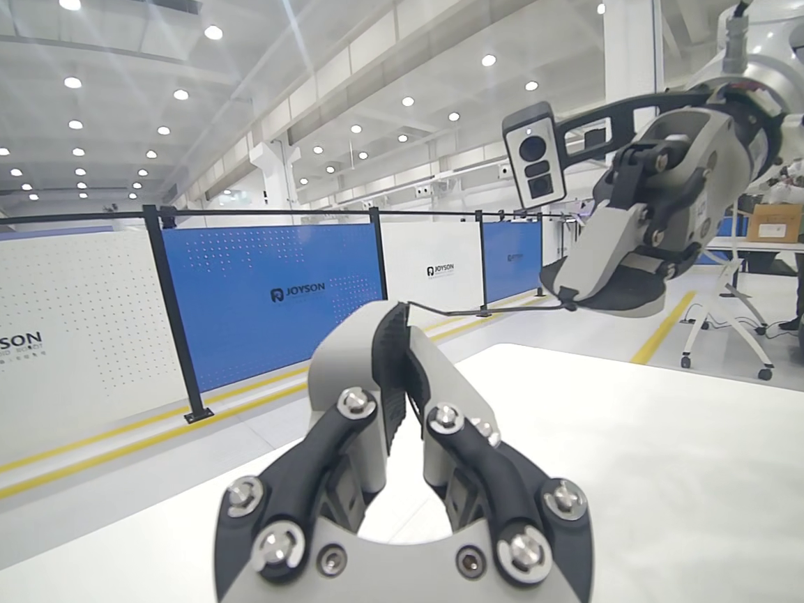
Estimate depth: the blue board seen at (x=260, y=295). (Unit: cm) Approx. 205.2 cm.
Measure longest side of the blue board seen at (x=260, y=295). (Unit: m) Approx. 1.352 m.
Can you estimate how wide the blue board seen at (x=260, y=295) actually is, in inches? Approx. 35.0 in.
